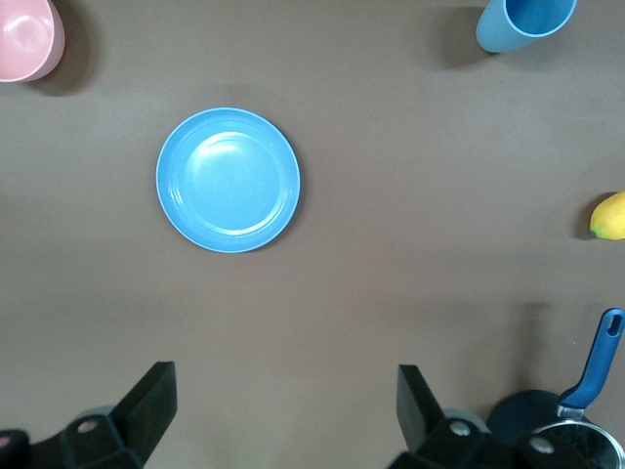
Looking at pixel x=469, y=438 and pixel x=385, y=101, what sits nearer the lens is pixel x=469, y=438.
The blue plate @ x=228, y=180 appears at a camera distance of 54.1 cm.
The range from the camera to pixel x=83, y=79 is 52.4 cm.
